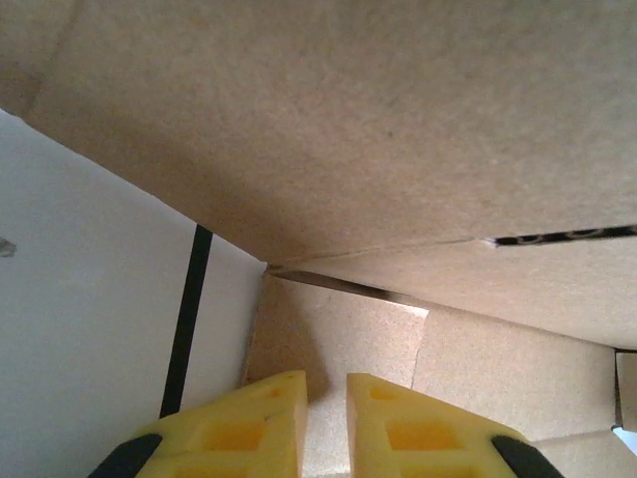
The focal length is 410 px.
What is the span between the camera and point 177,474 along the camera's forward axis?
56 mm

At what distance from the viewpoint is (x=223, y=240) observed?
3.51 inches

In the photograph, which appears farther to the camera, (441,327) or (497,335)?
(497,335)

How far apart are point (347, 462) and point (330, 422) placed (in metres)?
0.014

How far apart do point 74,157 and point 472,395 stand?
0.149 metres

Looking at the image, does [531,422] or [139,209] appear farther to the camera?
[531,422]

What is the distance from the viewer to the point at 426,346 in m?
0.134

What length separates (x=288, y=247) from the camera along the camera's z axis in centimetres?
8.4

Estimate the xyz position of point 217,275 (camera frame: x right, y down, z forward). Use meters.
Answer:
(-0.022, 0.008, 0.088)

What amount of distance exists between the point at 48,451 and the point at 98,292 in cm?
2.8

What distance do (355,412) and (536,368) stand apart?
152 millimetres

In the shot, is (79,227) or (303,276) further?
(303,276)

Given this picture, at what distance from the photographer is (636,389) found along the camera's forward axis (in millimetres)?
257

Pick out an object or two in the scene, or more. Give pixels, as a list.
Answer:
- paper box (353, 116)

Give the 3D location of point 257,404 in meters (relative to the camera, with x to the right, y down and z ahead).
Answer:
(-0.011, 0.030, 0.074)

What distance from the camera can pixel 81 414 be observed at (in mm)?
72

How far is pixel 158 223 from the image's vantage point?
8.0 centimetres

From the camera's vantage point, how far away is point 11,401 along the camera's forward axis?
2.59 inches
